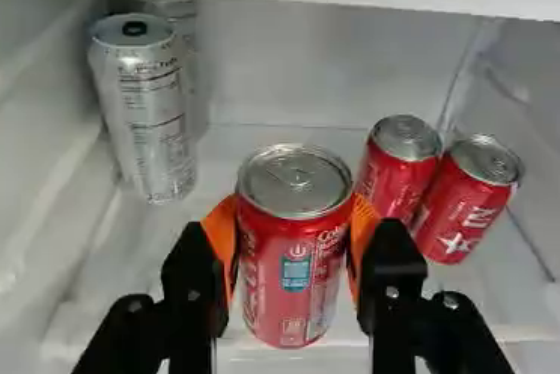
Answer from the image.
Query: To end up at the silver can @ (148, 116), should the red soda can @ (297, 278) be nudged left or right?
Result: left
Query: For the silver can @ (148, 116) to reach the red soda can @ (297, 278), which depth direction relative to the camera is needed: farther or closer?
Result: closer
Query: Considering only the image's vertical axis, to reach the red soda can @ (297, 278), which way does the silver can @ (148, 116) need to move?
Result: down
